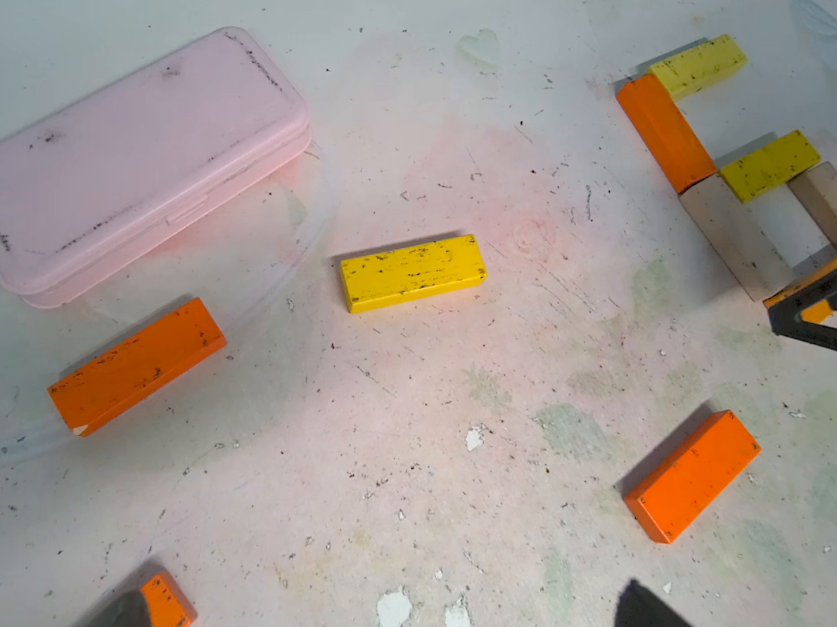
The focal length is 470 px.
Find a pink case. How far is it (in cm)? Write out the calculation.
Location: (66, 199)
Edges: (91, 95), (176, 232)
Apparent size = sqrt((176 - 91)^2 + (232 - 95)^2) = 161 px
Actual size ≈ 9.2 cm
Depth = focal length * actual size / apparent size = 470 * 9.2 / 161 = 26.9 cm
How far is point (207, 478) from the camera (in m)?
0.258
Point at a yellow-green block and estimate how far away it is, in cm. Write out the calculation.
Location: (427, 270)
Edges: (345, 288), (482, 259)
Apparent size = sqrt((482 - 345)^2 + (288 - 259)^2) = 140 px
Actual size ≈ 8.8 cm
Depth = focal length * actual size / apparent size = 470 * 8.8 / 140 = 29.5 cm
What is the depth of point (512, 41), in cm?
37.5
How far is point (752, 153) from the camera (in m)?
0.358
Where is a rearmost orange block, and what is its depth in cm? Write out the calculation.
Location: (681, 155)
Edges: (633, 81), (697, 181)
Apparent size = sqrt((697 - 633)^2 + (181 - 81)^2) = 119 px
Actual size ≈ 8.6 cm
Depth = focal length * actual size / apparent size = 470 * 8.6 / 119 = 34.0 cm
